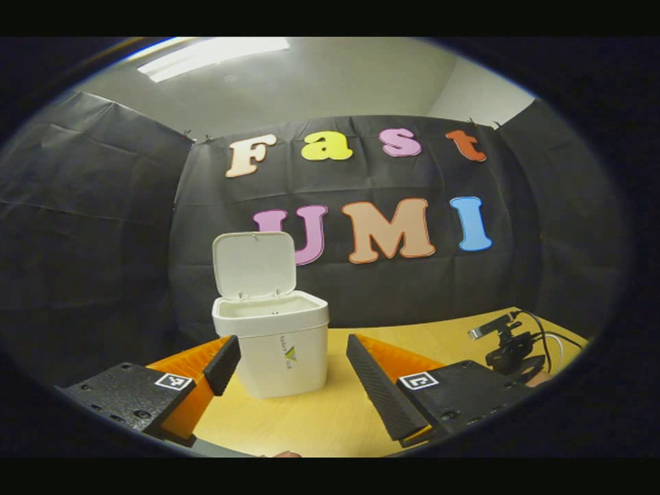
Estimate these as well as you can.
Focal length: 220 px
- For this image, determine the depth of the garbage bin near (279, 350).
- Around 34.2 centimetres.
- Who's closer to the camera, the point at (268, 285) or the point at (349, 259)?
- The point at (268, 285).
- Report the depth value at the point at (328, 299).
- Around 86.4 centimetres.
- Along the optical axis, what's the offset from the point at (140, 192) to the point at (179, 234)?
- Around 22.3 centimetres.
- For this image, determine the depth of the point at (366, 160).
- Around 83.8 centimetres.
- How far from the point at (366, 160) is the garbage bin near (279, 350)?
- Around 83.3 centimetres.
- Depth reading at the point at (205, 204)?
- Around 89.1 centimetres.
